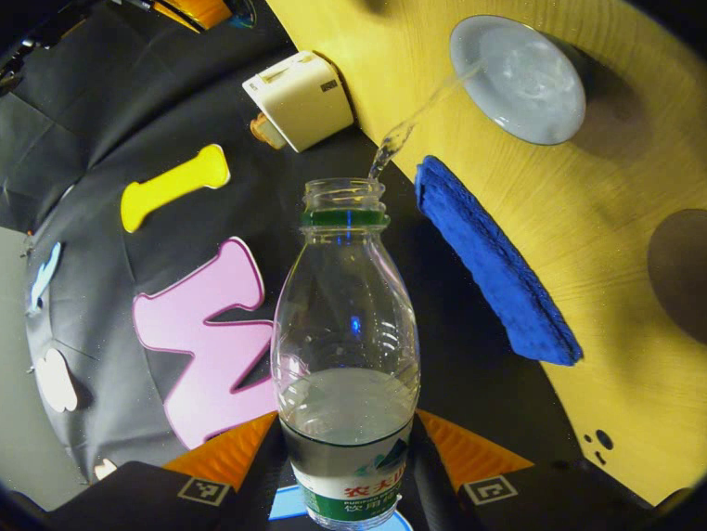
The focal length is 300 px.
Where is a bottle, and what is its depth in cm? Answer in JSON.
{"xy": [345, 331], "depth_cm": 9.5}
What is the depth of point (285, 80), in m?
0.393
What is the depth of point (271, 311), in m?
0.456
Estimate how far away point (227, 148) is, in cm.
57.3
